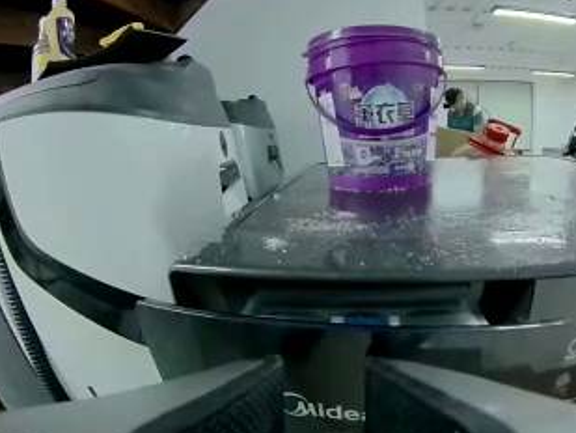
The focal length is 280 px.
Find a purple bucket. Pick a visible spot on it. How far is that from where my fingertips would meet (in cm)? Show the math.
Where the fingertips would meet: pixel (308, 359), depth ≈ 10.7 cm
Purple bucket: pixel (377, 81), depth ≈ 26.9 cm
Ahead = object depth - fingertip depth = 26.9 - 10.7 = 16.2 cm
Right of the fingertips ≈ 6.0 cm
Down from the fingertips ≈ -20.4 cm
Straight-line distance = √(ahead² + right² + down²) = √(16.2² + 6.0² + (-20.4)²) = 26.7 cm
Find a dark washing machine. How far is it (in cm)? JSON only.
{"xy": [567, 280], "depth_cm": 11.6}
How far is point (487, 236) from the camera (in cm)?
16.5
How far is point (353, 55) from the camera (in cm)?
26.3
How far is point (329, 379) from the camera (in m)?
0.112
